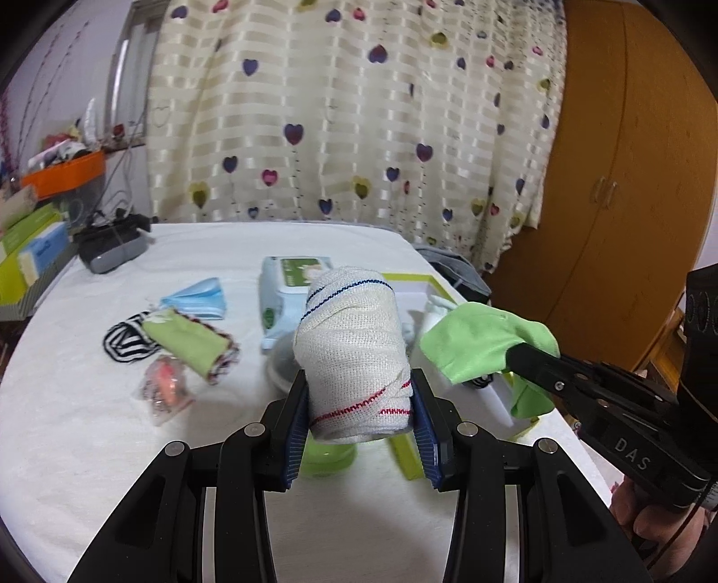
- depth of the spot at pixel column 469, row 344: 15.5 cm.
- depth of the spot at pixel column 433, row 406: 8.8 cm.
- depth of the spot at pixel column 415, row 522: 16.7 cm.
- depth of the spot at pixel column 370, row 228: 65.0 cm.
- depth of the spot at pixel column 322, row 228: 59.2 cm.
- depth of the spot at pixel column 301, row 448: 8.5 cm.
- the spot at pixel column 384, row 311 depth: 11.3 cm.
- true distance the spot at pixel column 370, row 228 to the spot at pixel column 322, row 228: 12.4 cm.
